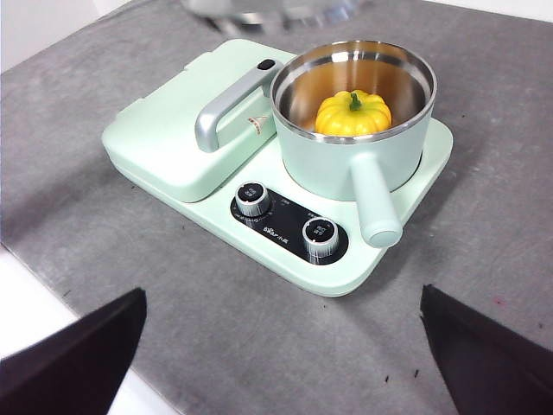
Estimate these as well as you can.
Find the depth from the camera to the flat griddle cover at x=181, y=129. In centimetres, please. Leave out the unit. 44.6
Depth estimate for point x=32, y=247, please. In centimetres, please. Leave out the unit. 48.3
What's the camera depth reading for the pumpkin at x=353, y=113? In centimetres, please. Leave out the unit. 39.9
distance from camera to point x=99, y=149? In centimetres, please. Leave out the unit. 58.6
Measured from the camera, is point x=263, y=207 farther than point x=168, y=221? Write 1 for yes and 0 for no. 0
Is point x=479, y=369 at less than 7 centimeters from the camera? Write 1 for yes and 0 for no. 0
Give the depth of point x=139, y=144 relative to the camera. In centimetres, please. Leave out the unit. 44.1
